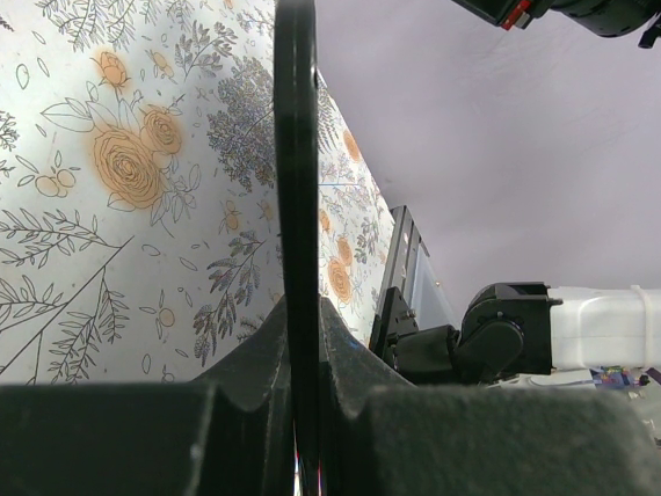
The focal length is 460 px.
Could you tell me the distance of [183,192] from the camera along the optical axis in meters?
0.252

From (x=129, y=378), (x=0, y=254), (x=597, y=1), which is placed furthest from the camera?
(x=597, y=1)

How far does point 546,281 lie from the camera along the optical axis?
69.8 cm

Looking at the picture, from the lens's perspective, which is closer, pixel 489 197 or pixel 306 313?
pixel 306 313

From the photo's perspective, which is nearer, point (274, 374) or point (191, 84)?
point (274, 374)

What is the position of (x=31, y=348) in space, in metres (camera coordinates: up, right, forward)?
(-0.035, -0.105, 0.153)

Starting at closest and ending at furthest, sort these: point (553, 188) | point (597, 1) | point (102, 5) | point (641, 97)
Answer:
point (102, 5) → point (597, 1) → point (641, 97) → point (553, 188)

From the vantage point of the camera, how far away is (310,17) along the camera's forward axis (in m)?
0.064

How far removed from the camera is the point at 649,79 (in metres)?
0.525

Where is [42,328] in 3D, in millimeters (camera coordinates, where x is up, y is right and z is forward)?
(-29, -104, 159)

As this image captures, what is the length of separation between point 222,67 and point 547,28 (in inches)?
15.22

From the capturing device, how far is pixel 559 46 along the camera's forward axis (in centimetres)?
52.3

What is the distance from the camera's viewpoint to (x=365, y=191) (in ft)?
1.793

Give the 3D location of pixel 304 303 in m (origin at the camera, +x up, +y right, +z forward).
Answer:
(-0.009, -0.004, 0.076)

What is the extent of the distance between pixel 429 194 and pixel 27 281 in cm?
56.2

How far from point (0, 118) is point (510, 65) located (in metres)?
0.531

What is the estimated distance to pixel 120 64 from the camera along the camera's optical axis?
0.238 m

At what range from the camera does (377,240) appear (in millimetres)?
528

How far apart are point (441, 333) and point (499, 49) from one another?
0.345m

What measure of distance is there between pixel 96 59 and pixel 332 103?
34.9 centimetres

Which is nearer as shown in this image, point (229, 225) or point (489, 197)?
point (229, 225)

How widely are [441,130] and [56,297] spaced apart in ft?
1.725

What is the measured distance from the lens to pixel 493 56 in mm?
540
